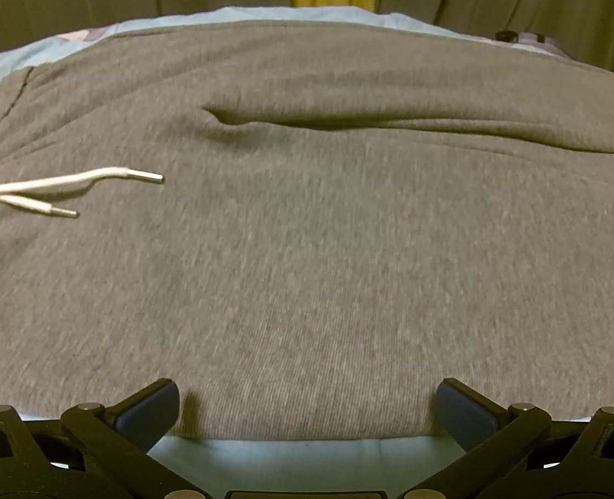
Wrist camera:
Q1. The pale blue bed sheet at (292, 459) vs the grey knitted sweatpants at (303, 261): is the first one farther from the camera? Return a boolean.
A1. false

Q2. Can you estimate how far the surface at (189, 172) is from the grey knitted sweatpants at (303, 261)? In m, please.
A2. 0.093 metres

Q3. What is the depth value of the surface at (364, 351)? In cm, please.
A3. 17.3 centimetres

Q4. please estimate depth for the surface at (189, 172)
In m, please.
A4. 0.237 metres

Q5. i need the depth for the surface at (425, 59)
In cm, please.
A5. 31.4 centimetres

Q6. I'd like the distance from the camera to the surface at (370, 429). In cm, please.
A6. 15.1 centimetres

